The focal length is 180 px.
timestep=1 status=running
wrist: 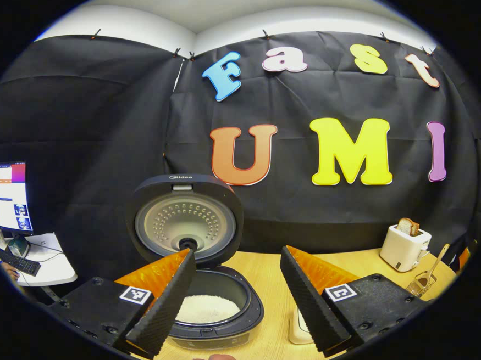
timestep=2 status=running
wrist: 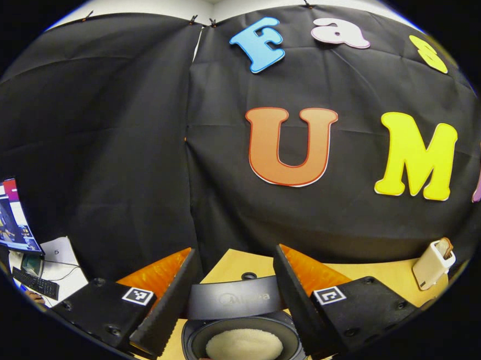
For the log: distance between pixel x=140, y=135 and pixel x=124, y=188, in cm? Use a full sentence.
As the crow flies, pixel x=140, y=135 to pixel x=124, y=188 is 25.6 centimetres.
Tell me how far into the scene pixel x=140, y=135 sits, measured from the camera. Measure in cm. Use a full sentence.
The distance from the camera to pixel x=140, y=135 comes out to 60.7 centimetres.
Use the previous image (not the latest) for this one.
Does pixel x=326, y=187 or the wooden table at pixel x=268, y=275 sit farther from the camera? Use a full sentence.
Looking at pixel x=326, y=187 and the wooden table at pixel x=268, y=275, the one further back is pixel x=326, y=187.
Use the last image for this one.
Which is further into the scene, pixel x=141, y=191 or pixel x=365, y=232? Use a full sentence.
In terms of distance to the camera, between pixel x=141, y=191 and pixel x=365, y=232 the larger belongs to pixel x=141, y=191.
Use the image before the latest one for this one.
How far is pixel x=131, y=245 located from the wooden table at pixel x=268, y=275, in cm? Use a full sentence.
A string stretched from pixel x=131, y=245 to the wooden table at pixel x=268, y=275 would measure 73.6 centimetres.
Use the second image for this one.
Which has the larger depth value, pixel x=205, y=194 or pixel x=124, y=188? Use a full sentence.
As for pixel x=205, y=194 and pixel x=124, y=188, the farther away is pixel x=205, y=194.
